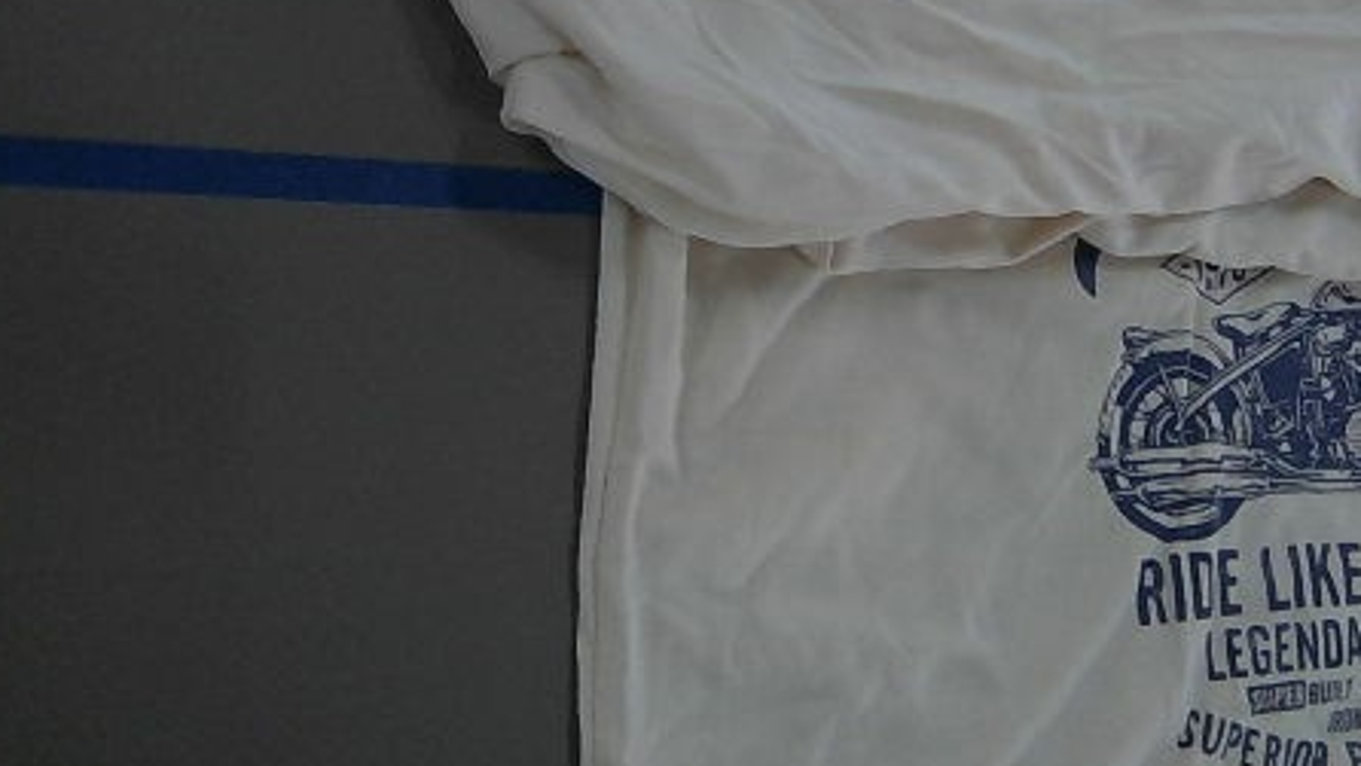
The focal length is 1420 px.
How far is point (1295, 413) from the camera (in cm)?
39.4
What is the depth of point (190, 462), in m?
0.281
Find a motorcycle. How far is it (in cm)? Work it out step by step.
Location: (1304, 401)
Endpoints: (1333, 282), (1337, 489)
Span in pixels = sqrt((1337 - 1333)^2 + (489 - 282)^2) = 207 px
True span ≈ 5.9 cm
Depth = focal length * true span / span in pixels = 1420 * 5.9 / 207 = 40.5 cm
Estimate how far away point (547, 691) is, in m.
0.300
